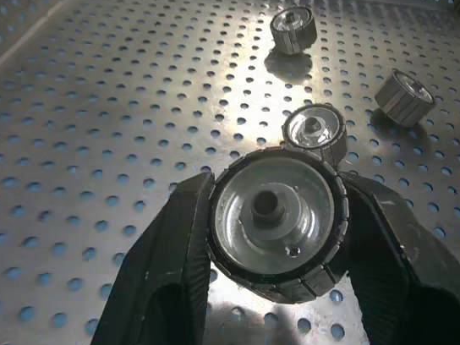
The ribbed silver metal roller at pixel x=403, y=99 has a width of 3.4 cm.
